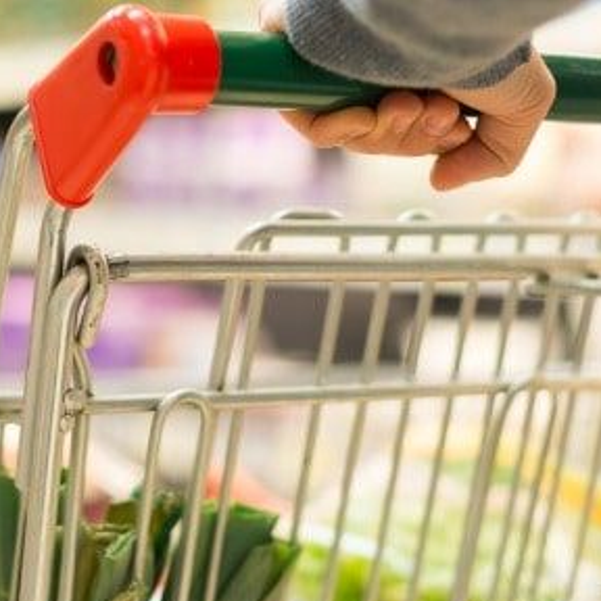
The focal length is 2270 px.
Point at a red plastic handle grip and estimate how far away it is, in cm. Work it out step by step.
Position in the image: (117, 92)
Edges: (42, 165), (197, 17)
Apparent size = sqrt((197 - 42)^2 + (165 - 17)^2) = 214 px
Actual size ≈ 8.8 cm
Distance = focal length * actual size / apparent size = 2270 * 8.8 / 214 = 93.3 cm
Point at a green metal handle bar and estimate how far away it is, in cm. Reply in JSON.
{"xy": [284, 80], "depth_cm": 95.2}
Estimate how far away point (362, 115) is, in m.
0.98
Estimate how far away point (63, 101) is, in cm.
96.3
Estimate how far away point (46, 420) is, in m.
0.99
